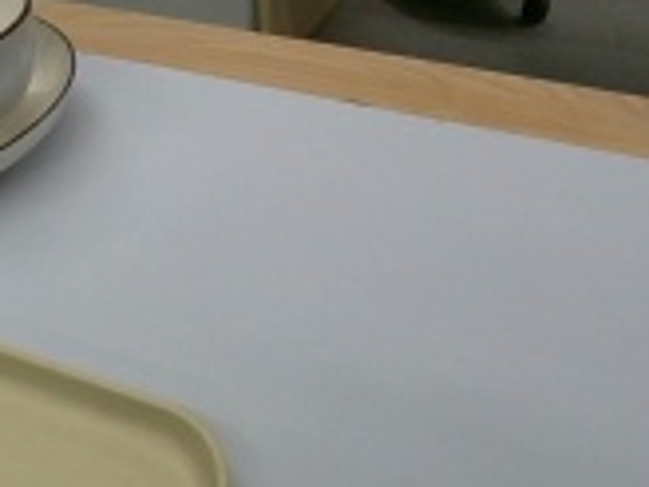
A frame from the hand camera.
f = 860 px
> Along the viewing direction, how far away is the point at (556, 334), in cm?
Approximately 30.6 cm.
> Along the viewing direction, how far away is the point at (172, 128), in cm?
Approximately 40.7 cm.
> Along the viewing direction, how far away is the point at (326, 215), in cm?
Approximately 35.6 cm.
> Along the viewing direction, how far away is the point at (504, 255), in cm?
Approximately 33.9 cm.
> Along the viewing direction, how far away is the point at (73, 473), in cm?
Approximately 25.3 cm.
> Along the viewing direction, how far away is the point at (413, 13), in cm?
Approximately 184.9 cm.
